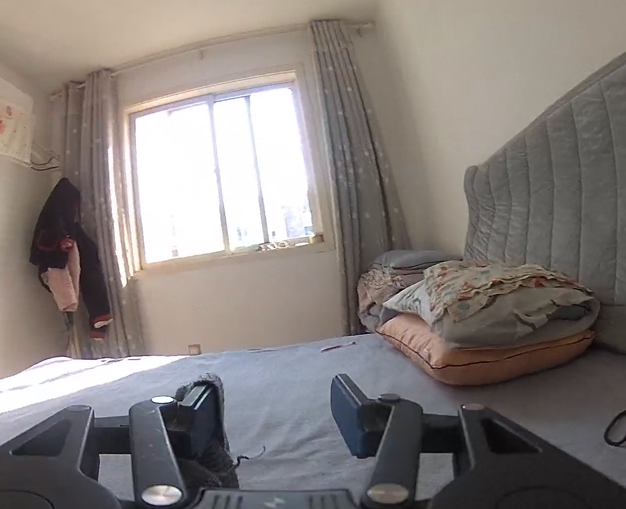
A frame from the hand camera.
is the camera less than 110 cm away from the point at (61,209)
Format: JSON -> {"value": false}
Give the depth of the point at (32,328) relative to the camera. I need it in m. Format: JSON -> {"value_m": 2.193}
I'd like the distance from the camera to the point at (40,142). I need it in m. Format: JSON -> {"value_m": 2.443}
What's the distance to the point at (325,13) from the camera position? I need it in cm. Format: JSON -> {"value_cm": 256.0}
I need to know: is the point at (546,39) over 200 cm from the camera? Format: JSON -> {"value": false}
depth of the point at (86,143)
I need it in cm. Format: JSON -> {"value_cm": 250.7}
